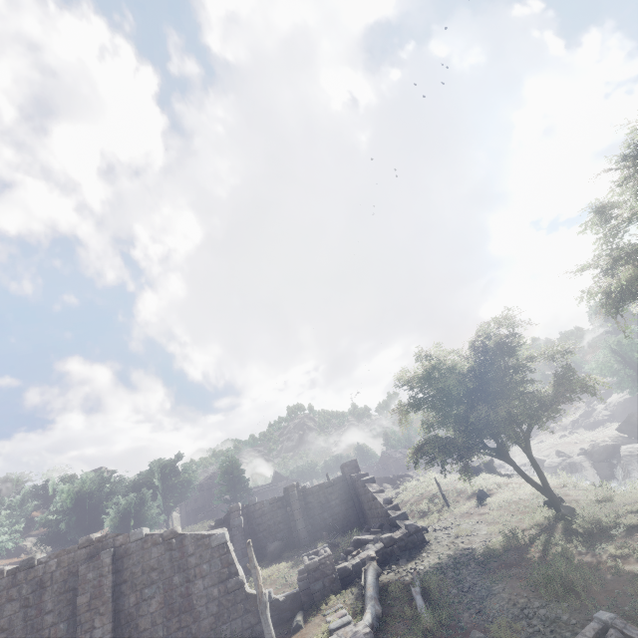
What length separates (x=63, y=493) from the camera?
43812 millimetres

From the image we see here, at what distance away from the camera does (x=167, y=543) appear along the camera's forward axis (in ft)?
49.0

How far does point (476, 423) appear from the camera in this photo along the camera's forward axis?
15047 millimetres

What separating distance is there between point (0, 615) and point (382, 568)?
52.9 feet

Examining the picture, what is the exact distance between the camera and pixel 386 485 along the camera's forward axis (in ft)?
141

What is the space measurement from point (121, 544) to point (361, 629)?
11507mm

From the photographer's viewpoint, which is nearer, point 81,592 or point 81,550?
point 81,592

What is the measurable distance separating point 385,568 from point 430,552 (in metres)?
2.31

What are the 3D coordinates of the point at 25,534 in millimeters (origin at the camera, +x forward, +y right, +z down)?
(76188, -70116, 51546)

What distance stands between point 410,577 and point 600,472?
1636 inches

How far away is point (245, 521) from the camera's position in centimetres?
2322

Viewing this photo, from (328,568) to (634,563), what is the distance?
11.1 meters

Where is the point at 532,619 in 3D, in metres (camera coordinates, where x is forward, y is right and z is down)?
(8.76, 5.87, 8.25)

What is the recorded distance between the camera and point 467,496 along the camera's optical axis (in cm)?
2220

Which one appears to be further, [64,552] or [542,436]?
[542,436]

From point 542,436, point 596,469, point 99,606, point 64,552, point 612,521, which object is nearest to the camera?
point 612,521

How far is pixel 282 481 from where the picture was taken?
66.6m

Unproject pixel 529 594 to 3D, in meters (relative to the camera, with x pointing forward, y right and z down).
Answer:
(9.70, 6.41, 8.38)

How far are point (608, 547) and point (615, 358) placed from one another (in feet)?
165

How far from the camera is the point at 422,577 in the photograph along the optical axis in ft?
42.8

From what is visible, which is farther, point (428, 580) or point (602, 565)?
point (428, 580)

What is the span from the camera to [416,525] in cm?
1605

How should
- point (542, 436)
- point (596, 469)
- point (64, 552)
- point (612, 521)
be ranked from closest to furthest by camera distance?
point (612, 521) < point (64, 552) < point (596, 469) < point (542, 436)
